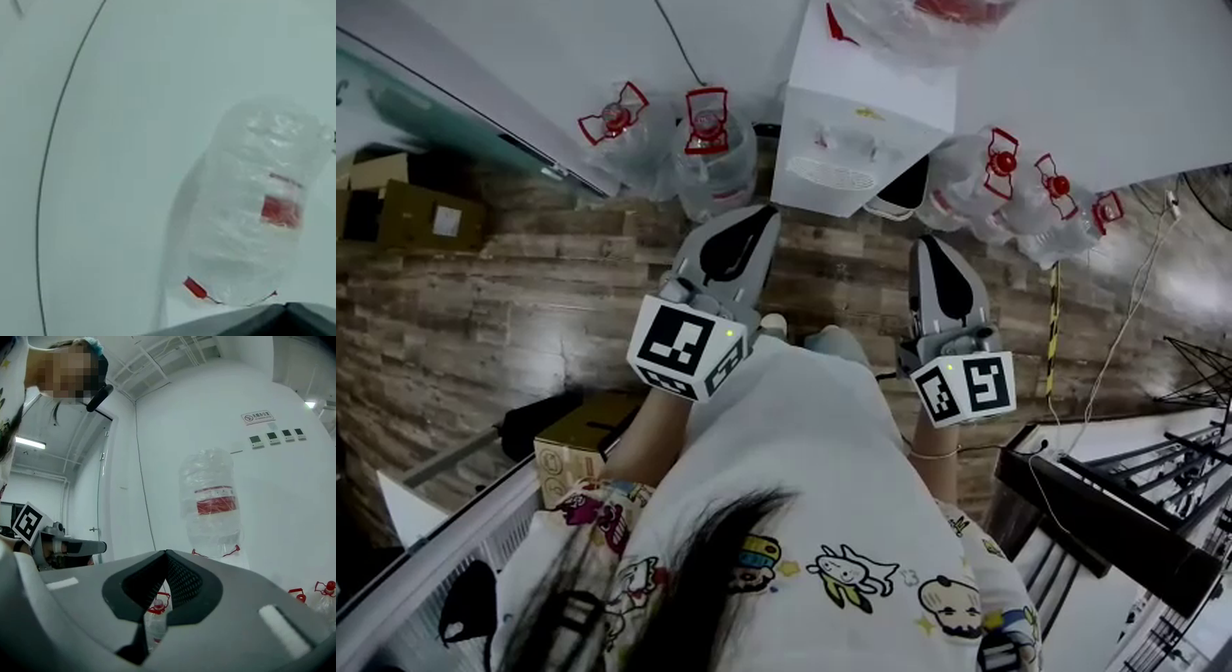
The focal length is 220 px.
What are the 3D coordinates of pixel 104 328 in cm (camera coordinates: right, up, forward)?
(-20.6, -40.2, 55.6)

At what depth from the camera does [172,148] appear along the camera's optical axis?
0.64 meters

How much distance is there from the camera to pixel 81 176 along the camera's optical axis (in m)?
0.61

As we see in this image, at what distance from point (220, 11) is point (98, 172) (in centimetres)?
64.9

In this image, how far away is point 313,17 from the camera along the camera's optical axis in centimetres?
79.5

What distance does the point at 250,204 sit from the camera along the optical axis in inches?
15.50

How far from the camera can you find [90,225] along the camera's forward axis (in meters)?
0.59

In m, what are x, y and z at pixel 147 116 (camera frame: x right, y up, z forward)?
(-0.058, 0.136, 0.644)

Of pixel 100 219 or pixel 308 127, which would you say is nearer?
pixel 308 127

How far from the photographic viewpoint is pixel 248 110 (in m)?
0.45

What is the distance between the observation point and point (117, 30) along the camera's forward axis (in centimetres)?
66.2

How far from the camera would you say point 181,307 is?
44.4 centimetres

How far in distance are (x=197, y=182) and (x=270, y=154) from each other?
0.885 feet

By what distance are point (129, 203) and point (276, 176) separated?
379 millimetres

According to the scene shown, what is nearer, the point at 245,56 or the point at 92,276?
the point at 92,276

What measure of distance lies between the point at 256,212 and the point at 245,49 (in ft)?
1.98

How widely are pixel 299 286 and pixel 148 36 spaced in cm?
97.4

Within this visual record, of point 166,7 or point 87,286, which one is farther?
point 166,7

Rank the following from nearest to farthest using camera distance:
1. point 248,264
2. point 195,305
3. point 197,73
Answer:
point 248,264 → point 195,305 → point 197,73

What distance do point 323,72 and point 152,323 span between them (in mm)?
1118

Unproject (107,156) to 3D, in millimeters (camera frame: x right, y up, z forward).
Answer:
(-152, 30, 620)

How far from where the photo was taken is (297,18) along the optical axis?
77.4 cm

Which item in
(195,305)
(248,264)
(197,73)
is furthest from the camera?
(197,73)
